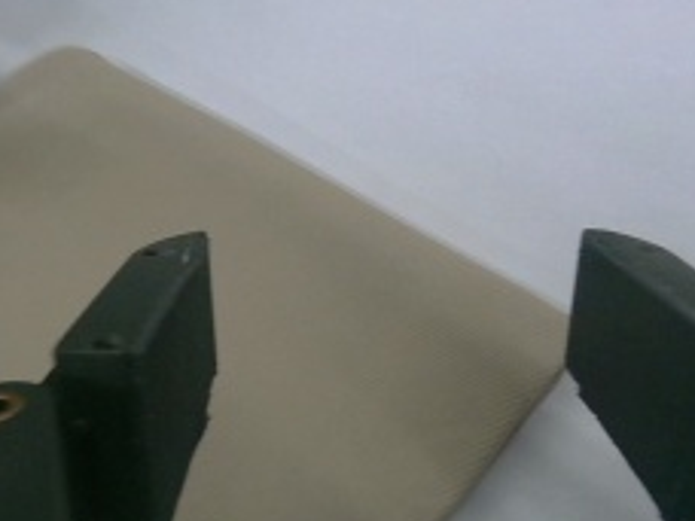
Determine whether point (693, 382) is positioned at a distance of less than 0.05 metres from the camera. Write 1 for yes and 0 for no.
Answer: 0
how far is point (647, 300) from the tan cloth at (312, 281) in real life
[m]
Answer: 0.09 metres
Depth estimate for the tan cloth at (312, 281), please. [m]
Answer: 0.16 metres
